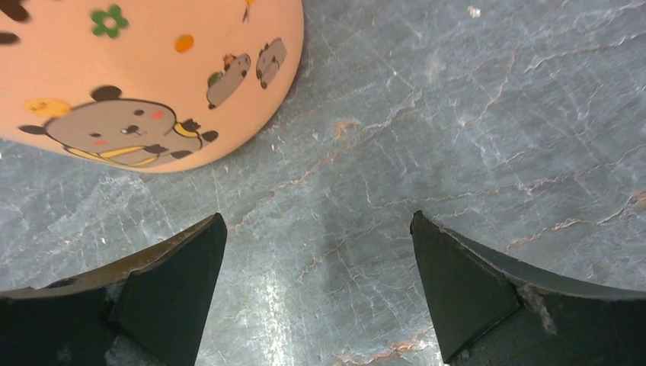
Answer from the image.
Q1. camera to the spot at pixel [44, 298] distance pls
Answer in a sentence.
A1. Seen from the camera, the spot at pixel [44, 298] lies at a depth of 5.6 centimeters.

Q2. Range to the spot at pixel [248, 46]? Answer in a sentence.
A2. Along the camera's viewing axis, the spot at pixel [248, 46] is 17.2 centimeters out.

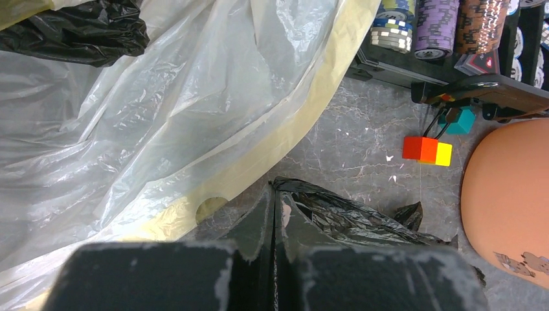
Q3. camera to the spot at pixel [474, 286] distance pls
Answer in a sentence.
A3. Seen from the camera, the spot at pixel [474, 286] lies at a depth of 3.0 centimeters.

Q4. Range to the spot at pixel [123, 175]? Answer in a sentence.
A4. Along the camera's viewing axis, the spot at pixel [123, 175] is 18.5 centimeters out.

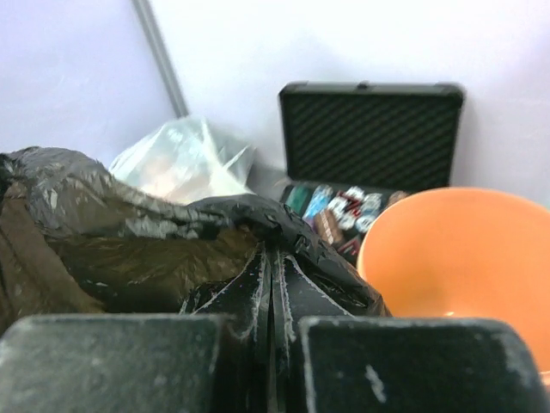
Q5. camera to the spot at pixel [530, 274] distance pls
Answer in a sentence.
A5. Seen from the camera, the spot at pixel [530, 274] lies at a depth of 43.0 centimeters.

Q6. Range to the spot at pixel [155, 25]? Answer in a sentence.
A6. Along the camera's viewing axis, the spot at pixel [155, 25] is 91.2 centimeters out.

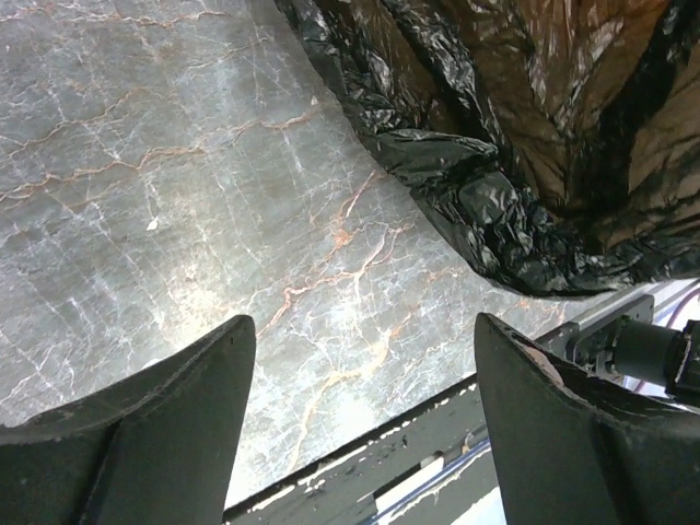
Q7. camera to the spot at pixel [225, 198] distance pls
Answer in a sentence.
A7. Seen from the camera, the spot at pixel [225, 198] lies at a depth of 23.4 centimeters.

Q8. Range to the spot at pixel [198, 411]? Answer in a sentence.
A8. Along the camera's viewing axis, the spot at pixel [198, 411] is 9.8 centimeters out.

